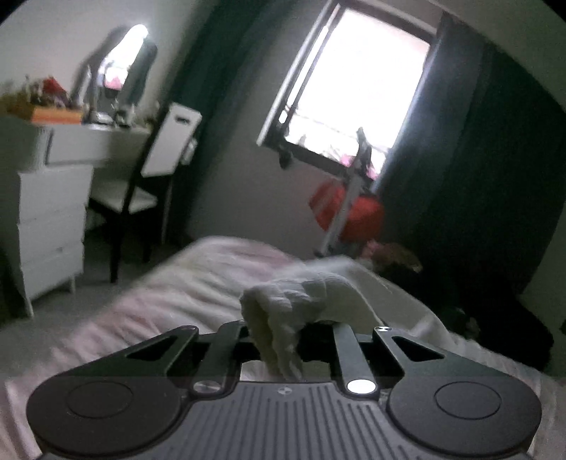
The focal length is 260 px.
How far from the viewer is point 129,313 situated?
323 millimetres

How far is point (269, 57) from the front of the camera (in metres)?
1.463

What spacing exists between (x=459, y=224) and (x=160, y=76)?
2.169 m

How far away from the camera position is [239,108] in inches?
62.66

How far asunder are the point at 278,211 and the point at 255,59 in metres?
1.064

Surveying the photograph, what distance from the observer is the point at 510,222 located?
133.1 cm

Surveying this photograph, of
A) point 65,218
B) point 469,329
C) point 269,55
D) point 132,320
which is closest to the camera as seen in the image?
point 132,320

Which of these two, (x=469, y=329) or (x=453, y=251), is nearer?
(x=469, y=329)

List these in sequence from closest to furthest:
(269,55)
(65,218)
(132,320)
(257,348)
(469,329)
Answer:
(257,348) < (132,320) < (65,218) < (469,329) < (269,55)

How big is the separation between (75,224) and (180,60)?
52.23 inches

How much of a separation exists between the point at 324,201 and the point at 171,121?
80.9cm

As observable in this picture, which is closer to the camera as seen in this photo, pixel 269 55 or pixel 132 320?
pixel 132 320

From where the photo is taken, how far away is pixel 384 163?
4.729 feet

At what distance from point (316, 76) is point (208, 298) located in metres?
1.777

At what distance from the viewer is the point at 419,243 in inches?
59.56

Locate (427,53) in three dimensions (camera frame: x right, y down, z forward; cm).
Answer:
(105.2, -140.7, 133.7)

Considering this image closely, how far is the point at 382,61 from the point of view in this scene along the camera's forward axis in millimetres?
1458

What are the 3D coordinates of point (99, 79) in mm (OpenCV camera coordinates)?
(-903, -810, 859)

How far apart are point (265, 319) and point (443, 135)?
172.9cm

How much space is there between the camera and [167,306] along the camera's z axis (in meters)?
0.364

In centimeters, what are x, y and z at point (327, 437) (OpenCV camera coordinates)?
(0.9, 3.9, 4.3)

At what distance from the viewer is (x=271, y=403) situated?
5.3 cm
